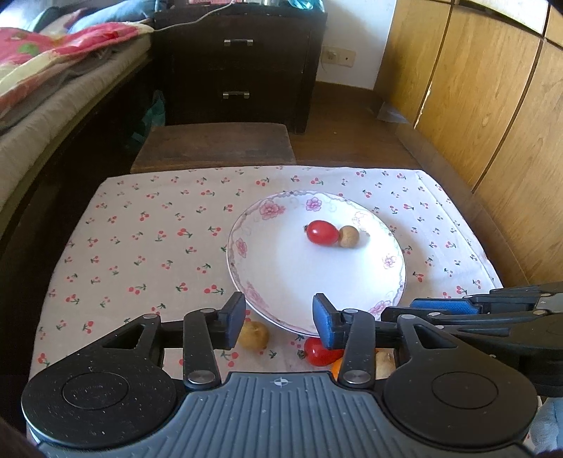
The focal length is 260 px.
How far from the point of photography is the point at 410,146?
98.9 cm

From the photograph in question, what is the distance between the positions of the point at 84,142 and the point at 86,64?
0.559 feet

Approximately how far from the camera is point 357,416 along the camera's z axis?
0.145 feet

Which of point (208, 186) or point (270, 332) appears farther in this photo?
point (208, 186)

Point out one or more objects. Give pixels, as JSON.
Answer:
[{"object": "cherry tomato", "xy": [318, 352]}]

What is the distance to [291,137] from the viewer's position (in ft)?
3.104

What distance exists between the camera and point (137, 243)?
0.905 ft

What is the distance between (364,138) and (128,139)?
0.900 meters

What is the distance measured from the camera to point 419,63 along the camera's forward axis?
31.27 inches

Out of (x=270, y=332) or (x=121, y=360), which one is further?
(x=270, y=332)

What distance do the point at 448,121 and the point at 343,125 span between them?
0.478 metres

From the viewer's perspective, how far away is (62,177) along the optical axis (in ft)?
0.935

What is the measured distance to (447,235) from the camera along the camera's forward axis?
332 mm

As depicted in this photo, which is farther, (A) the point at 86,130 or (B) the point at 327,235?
(A) the point at 86,130

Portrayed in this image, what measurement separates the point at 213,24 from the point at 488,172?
953 mm

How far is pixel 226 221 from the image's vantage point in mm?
319

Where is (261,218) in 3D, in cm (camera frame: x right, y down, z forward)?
(-2.1, -2.3, 29.4)

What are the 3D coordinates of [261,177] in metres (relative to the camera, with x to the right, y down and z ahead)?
(-0.028, -0.089, 0.374)
